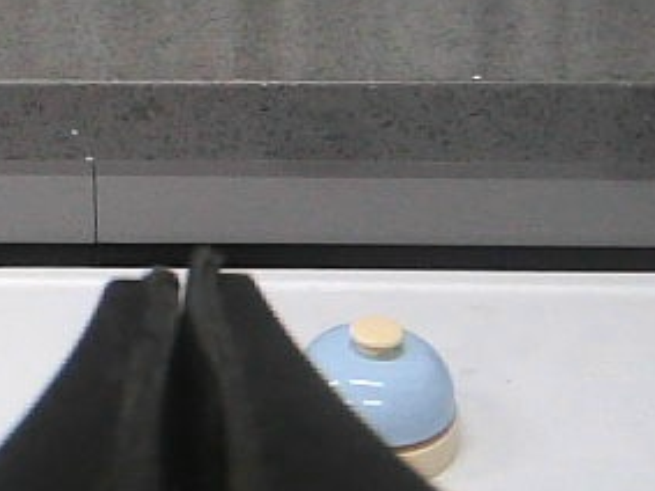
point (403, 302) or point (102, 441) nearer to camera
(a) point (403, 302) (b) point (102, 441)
(b) point (102, 441)
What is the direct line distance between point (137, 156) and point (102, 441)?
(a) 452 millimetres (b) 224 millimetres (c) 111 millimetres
(a) 452 millimetres
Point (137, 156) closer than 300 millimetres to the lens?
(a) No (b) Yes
(a) No
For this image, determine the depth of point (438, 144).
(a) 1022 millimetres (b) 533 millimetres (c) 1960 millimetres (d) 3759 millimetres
(b) 533 millimetres
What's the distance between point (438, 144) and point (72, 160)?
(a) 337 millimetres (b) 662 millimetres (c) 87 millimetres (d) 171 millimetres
(d) 171 millimetres
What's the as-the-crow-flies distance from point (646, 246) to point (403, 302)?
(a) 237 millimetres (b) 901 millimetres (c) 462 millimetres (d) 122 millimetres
(d) 122 millimetres
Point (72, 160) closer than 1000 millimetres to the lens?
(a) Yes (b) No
(a) Yes
